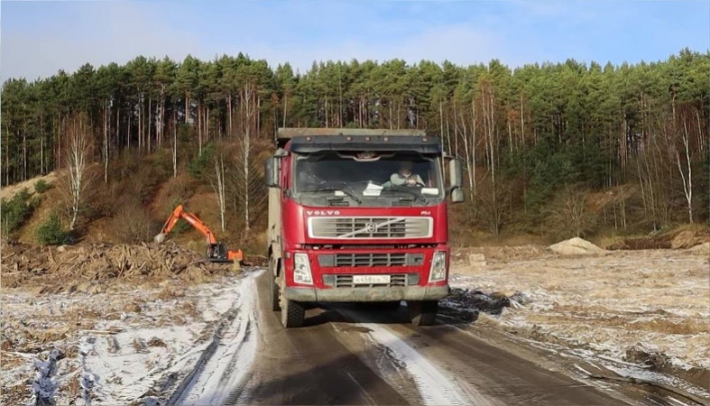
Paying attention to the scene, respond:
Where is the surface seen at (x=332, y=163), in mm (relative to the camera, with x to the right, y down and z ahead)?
(-340, -591, 8445)

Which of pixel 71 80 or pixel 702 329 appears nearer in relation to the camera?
pixel 702 329

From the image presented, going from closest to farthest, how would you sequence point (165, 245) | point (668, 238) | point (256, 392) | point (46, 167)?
point (256, 392)
point (165, 245)
point (668, 238)
point (46, 167)

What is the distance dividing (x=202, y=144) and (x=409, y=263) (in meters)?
53.2

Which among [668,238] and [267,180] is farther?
[668,238]

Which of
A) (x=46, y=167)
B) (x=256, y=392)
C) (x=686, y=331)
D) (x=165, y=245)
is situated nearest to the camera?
(x=256, y=392)

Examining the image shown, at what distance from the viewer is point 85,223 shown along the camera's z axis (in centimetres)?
4644

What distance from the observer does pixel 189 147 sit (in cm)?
5850

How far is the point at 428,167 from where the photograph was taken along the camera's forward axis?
8.65 metres

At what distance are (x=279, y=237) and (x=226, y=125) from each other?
57.4 metres

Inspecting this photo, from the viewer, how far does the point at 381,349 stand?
745 centimetres

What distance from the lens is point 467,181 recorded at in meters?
49.8

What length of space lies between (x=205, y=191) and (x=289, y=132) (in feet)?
138

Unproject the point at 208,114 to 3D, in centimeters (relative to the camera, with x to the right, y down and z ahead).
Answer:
(-1657, -1007, 6356)

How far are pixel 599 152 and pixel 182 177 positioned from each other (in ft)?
129

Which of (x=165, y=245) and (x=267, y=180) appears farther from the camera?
(x=165, y=245)

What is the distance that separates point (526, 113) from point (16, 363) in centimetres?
6219

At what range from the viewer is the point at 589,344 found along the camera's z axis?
7.61 meters

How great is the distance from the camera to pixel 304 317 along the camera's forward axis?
930 centimetres

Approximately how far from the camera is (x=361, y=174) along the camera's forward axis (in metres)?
8.42

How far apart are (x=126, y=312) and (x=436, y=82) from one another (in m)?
60.6

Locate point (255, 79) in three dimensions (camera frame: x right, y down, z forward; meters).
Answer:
(-11.19, -13.88, 63.22)

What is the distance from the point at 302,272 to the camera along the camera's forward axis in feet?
26.6
